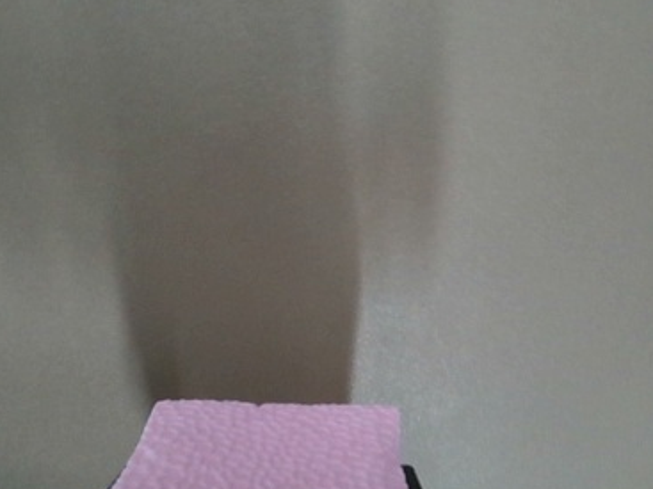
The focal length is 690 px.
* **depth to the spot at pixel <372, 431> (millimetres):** 154
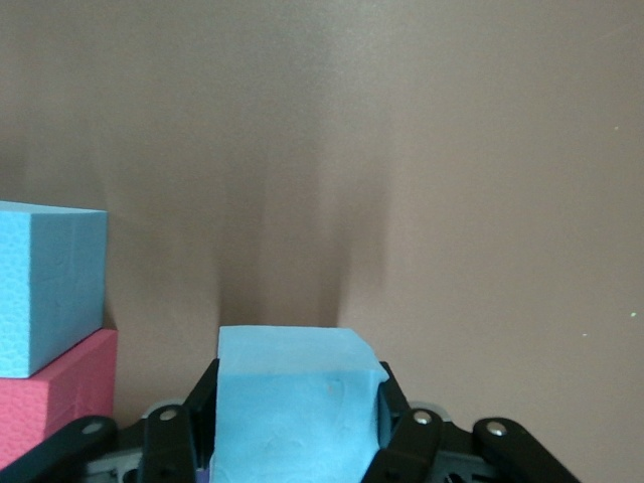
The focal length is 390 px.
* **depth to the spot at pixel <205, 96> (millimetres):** 193
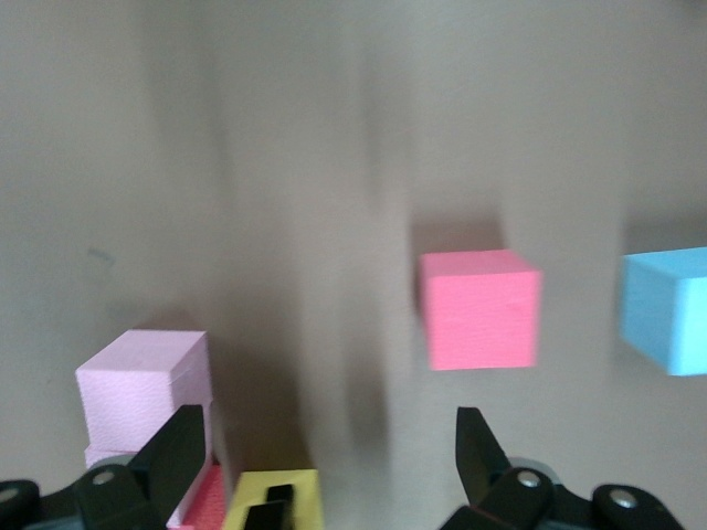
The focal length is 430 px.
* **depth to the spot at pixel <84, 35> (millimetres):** 267
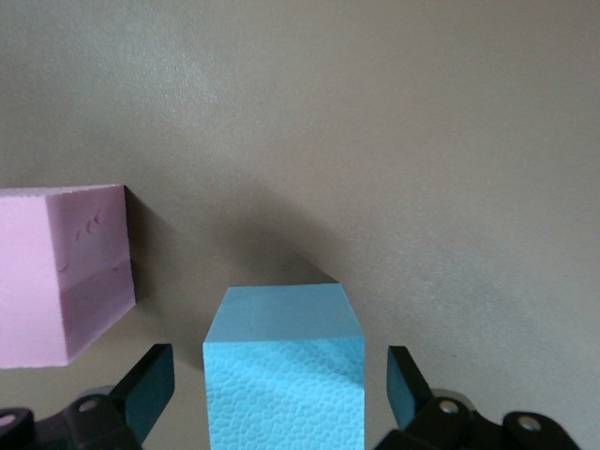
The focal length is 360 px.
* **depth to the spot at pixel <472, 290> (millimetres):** 196
